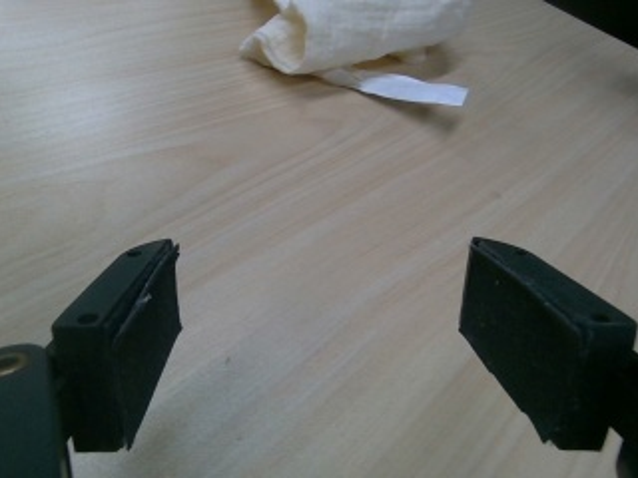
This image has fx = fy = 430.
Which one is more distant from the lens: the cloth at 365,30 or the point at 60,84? the cloth at 365,30
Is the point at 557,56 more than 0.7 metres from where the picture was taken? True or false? false
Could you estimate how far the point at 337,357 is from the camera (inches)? approximately 6.0 inches
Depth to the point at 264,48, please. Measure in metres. approximately 0.253 metres
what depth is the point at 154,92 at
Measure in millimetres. approximately 218 millimetres
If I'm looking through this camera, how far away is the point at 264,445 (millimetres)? approximately 127 millimetres
